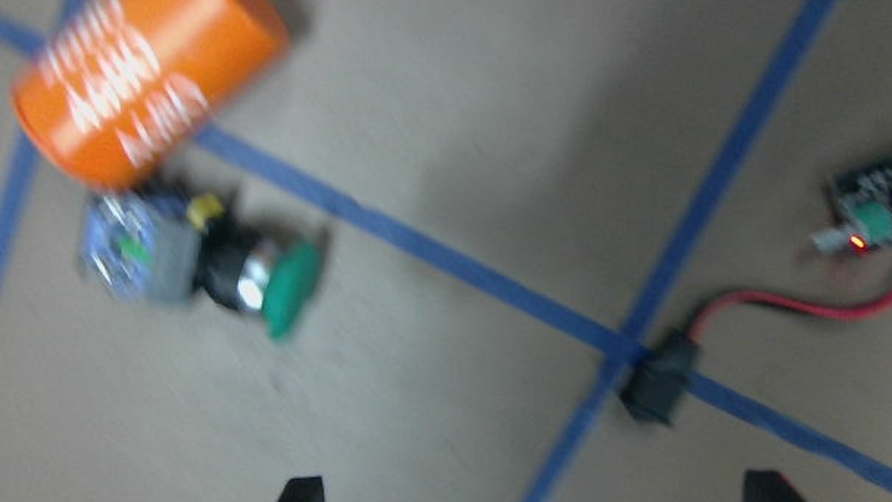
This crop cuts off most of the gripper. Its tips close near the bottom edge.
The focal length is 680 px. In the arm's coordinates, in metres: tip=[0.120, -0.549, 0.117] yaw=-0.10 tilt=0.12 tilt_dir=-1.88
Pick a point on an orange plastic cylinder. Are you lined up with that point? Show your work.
Orange plastic cylinder: pixel (171, 41)
Going straight down, the gripper lands at: (514, 311)
Error right in the image ≈ -0.115 m
Error up in the image ≈ 0.109 m
Image right, in the arm's axes = (cos(yaw), sin(yaw)) = (cos(-0.10), sin(-0.10)) = (0.995, -0.100)
Image up, in the arm's axes = (-sin(yaw), cos(yaw)) = (0.100, 0.995)
Move = error right × image right + error up × image up = -0.115 × (0.995, -0.100) + 0.109 × (0.100, 0.995) = (-0.104, 0.120) m
Goal = tip + move = (0.120, -0.549) + (-0.104, 0.120) = (0.016, -0.429) m
Length of the move = √((-0.104)² + 0.120²) = 0.159 m
Lined up (within 0.02 m)? 0.159 ≥ 0.02, so no
